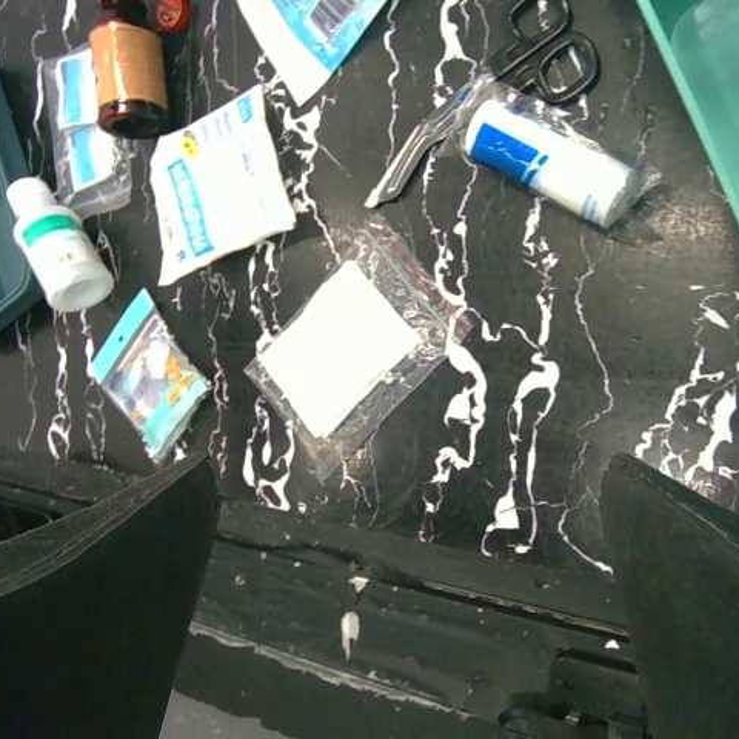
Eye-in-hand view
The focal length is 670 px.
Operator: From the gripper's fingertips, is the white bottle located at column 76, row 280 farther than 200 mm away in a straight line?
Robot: Yes.
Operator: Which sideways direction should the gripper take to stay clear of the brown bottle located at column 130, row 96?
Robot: right
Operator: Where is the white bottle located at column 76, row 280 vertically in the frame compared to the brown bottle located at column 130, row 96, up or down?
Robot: down
